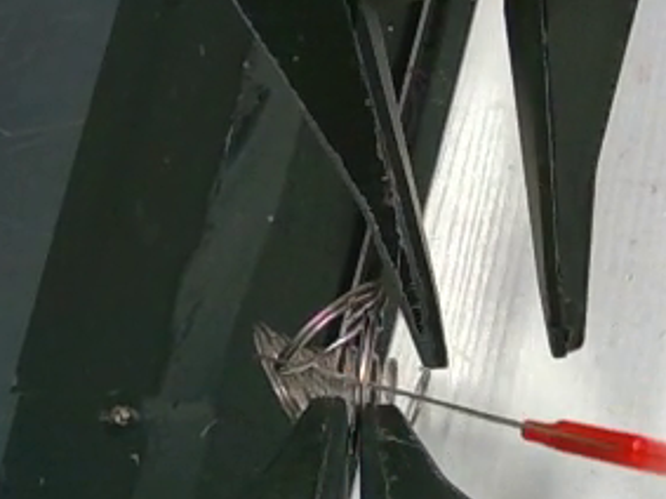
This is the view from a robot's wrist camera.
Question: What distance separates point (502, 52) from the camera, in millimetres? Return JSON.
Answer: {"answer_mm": 358}

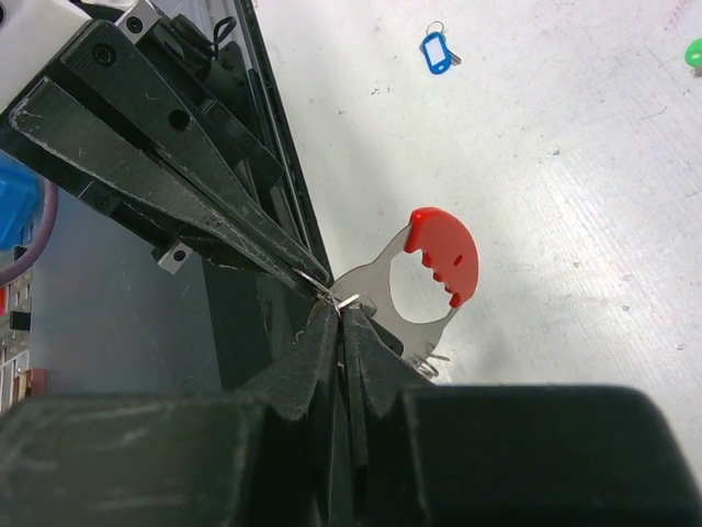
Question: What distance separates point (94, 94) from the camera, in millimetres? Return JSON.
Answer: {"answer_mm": 157}

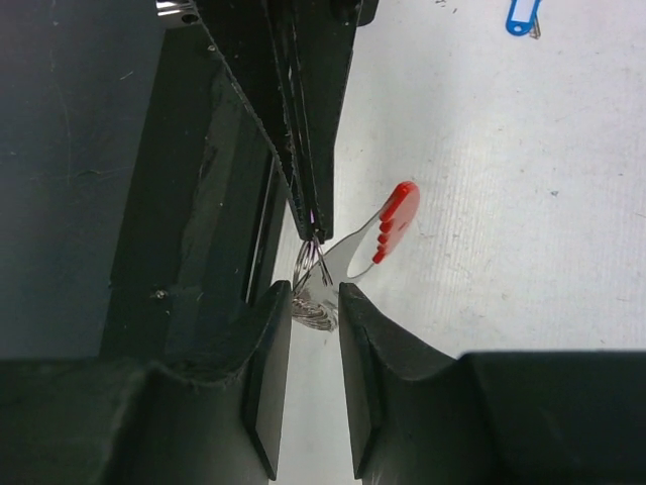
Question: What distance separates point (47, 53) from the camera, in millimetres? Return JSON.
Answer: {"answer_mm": 426}

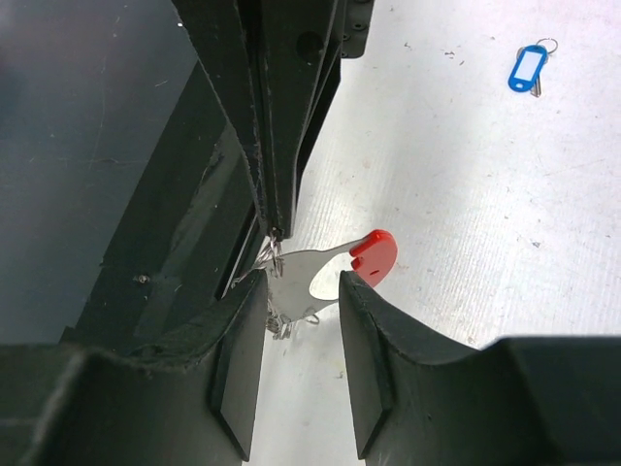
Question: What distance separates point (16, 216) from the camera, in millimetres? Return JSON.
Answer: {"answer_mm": 431}

